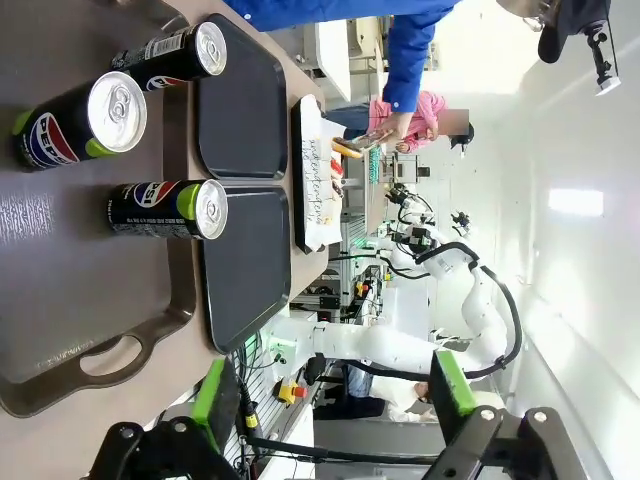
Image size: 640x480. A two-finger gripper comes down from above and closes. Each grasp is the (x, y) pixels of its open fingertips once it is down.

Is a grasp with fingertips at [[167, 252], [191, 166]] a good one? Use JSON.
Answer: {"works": true}

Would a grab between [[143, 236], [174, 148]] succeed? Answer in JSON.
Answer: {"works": false, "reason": "slips"}

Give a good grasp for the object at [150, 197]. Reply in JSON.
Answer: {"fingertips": [[182, 170], [185, 250]]}

